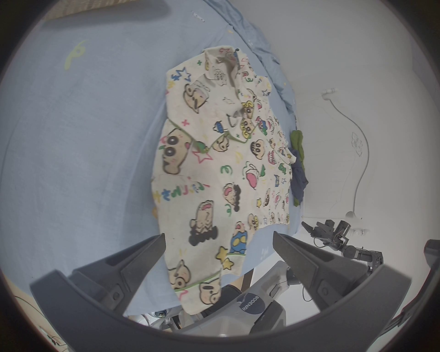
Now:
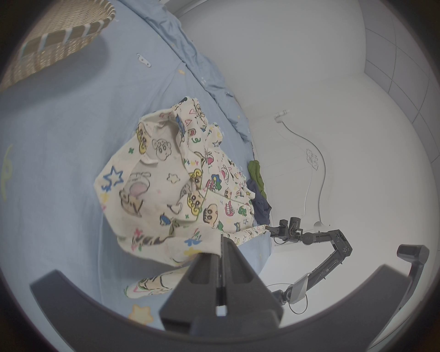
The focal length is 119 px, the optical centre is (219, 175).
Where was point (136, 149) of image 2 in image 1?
[203, 64]
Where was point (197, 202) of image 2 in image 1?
[248, 128]
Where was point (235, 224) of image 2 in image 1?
[275, 175]
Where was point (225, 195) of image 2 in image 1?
[270, 143]
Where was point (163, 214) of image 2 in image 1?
[219, 121]
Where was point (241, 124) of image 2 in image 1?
[287, 92]
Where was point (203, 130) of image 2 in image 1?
[254, 76]
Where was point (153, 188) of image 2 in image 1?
[211, 100]
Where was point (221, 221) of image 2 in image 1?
[264, 164]
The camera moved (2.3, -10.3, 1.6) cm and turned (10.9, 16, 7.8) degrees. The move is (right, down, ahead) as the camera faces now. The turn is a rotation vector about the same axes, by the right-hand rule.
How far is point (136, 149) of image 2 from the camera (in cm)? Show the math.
In image 1: (203, 64)
Lens distortion: too large to triangulate
Estimated depth ≈ 14.1 cm
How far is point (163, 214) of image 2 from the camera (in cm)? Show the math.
In image 1: (219, 121)
Lens distortion: too large to triangulate
Estimated depth ≈ 15.9 cm
